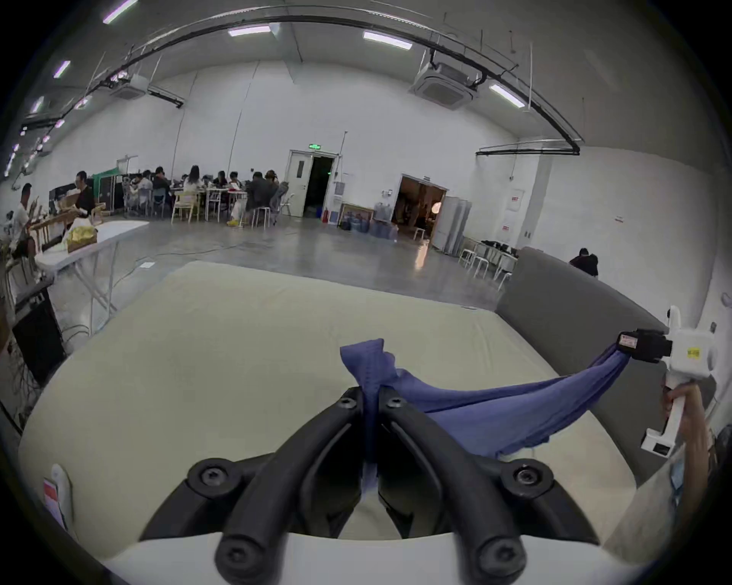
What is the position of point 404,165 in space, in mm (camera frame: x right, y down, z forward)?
(1209, -4068, 6046)

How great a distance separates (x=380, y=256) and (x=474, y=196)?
5112mm

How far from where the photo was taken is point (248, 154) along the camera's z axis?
16.894 feet

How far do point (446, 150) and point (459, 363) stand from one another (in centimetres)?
757.8

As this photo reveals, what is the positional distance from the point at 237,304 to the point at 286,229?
4335 mm

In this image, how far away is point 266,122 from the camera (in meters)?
4.79

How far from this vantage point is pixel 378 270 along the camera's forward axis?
3.52m

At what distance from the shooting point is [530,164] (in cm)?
532.6

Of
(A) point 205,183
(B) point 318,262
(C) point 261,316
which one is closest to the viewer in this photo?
(C) point 261,316

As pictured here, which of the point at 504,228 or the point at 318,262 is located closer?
the point at 318,262

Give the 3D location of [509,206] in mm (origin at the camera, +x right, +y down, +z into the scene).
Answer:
(5312, -3245, 6526)

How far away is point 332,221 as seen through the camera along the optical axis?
251.64 inches

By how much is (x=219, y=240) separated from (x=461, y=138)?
7.71 metres

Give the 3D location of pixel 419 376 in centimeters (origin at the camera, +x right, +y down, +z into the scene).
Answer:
(17.1, 26.7, 65.1)

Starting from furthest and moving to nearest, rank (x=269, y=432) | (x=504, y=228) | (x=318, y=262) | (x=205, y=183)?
(x=504, y=228)
(x=205, y=183)
(x=318, y=262)
(x=269, y=432)

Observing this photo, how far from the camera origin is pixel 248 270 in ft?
3.45

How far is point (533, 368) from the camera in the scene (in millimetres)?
797

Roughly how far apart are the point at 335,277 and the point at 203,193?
412.9 centimetres

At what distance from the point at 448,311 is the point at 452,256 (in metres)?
5.91

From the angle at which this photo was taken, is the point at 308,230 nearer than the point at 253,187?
No

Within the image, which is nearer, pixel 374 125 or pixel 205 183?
pixel 205 183

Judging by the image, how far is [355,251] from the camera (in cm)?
421.4

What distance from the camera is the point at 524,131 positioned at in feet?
16.16
